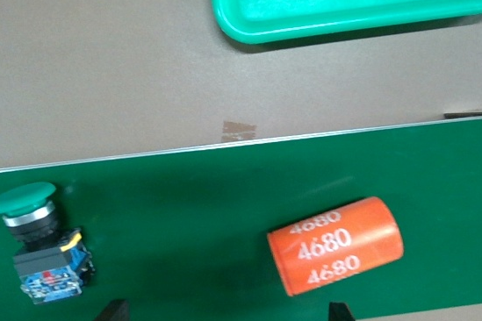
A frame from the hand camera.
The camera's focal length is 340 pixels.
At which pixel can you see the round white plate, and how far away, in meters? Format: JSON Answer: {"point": null, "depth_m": null}
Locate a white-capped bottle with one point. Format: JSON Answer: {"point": null}
